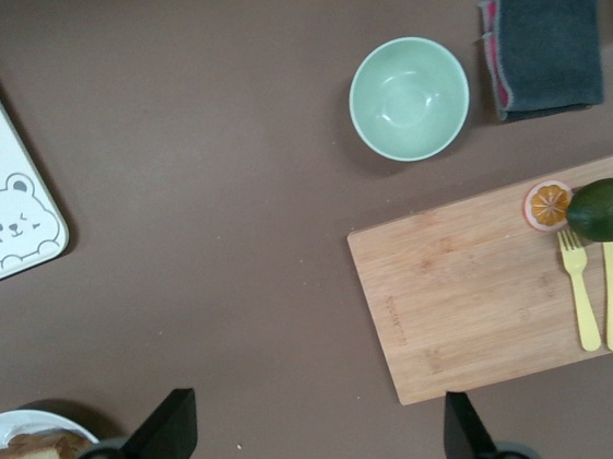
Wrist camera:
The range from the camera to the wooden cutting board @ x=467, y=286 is 20 inches.
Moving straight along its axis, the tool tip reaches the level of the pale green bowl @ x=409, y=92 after 13 inches.
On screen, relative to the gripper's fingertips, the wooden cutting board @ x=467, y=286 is higher.
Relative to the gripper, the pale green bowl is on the right.
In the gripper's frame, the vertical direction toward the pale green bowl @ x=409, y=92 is up.
